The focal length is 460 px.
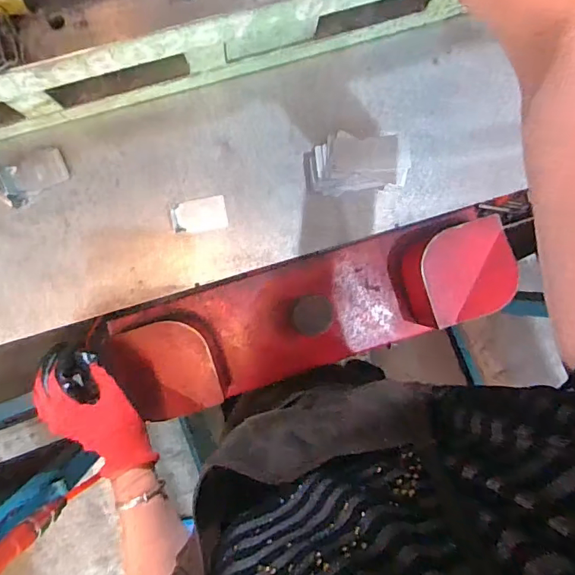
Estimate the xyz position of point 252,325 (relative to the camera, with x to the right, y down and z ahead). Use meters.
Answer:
(-0.049, 0.054, 0.646)

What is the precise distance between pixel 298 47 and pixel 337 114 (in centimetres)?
8.5

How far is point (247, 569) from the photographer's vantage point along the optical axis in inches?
10.29

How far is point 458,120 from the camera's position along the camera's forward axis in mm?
548

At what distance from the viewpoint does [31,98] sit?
1.466 feet

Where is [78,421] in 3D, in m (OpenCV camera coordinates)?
(-0.207, 0.133, 0.452)

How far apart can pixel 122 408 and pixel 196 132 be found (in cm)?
31.5

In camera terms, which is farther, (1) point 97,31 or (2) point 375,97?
(2) point 375,97

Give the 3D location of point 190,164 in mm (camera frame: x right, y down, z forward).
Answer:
(-112, -143, 530)

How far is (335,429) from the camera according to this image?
0.32 meters

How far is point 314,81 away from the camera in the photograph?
0.54m

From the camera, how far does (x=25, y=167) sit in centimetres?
51.4

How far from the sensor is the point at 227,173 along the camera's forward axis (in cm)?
53.1

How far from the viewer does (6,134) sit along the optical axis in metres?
0.50

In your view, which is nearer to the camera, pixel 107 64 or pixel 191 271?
pixel 107 64

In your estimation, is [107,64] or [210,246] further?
[210,246]

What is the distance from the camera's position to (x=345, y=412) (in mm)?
330

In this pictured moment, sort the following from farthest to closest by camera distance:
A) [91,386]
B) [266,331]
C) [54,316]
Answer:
1. [266,331]
2. [54,316]
3. [91,386]

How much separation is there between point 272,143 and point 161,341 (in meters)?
0.28

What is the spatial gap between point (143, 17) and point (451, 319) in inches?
18.69

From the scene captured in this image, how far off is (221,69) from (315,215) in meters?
0.19

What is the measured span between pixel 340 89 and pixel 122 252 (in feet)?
1.05

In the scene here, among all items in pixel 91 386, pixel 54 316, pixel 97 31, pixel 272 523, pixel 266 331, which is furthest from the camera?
pixel 266 331
